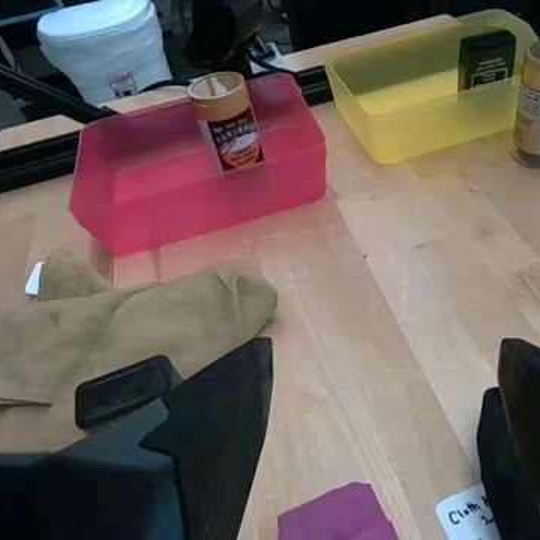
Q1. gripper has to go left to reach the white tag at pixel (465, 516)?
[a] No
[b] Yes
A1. [a] No

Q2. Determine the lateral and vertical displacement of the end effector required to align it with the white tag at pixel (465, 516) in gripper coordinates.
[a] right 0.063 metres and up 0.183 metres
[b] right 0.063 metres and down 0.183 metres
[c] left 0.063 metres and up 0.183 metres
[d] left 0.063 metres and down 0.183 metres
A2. [b] right 0.063 metres and down 0.183 metres

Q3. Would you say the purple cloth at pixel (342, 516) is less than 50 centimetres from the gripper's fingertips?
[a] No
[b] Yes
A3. [b] Yes

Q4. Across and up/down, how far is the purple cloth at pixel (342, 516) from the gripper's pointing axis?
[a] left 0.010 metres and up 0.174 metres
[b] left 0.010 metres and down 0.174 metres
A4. [b] left 0.010 metres and down 0.174 metres

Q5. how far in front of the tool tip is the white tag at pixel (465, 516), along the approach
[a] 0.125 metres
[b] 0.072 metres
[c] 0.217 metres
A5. [a] 0.125 metres

